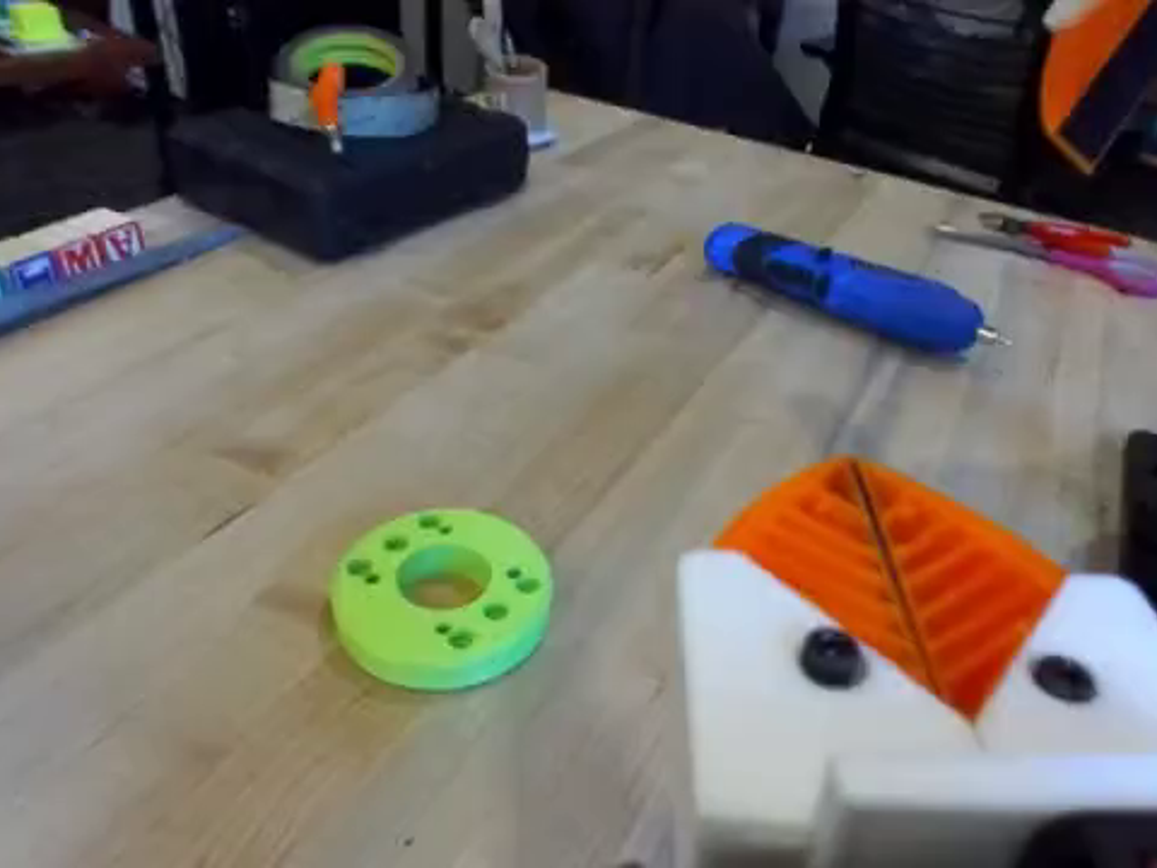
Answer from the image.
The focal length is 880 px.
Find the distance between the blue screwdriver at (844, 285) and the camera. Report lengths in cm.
Along the camera's viewing axis, the blue screwdriver at (844, 285) is 60.5 centimeters out.

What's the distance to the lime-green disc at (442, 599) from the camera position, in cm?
The distance from the camera to the lime-green disc at (442, 599) is 36.8 centimeters.

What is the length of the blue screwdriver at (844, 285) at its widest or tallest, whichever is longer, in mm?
Lengthwise, the blue screwdriver at (844, 285) comes in at around 207 millimeters.

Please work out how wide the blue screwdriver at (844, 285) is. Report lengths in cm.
The true width of the blue screwdriver at (844, 285) is 4.5 centimeters.

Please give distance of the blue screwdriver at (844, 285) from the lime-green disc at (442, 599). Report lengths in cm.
The blue screwdriver at (844, 285) and the lime-green disc at (442, 599) sit about 37.0 centimeters from each other.

